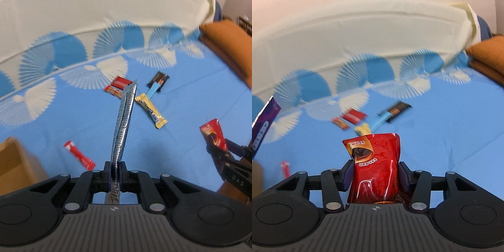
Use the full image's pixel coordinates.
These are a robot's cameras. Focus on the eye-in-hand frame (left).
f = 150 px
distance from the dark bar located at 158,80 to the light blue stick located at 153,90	0.06 meters.
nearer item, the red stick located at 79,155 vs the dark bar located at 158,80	The red stick.
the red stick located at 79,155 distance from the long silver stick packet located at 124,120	0.26 meters.
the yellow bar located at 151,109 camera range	0.44 meters.
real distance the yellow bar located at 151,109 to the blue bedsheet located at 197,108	0.20 meters.
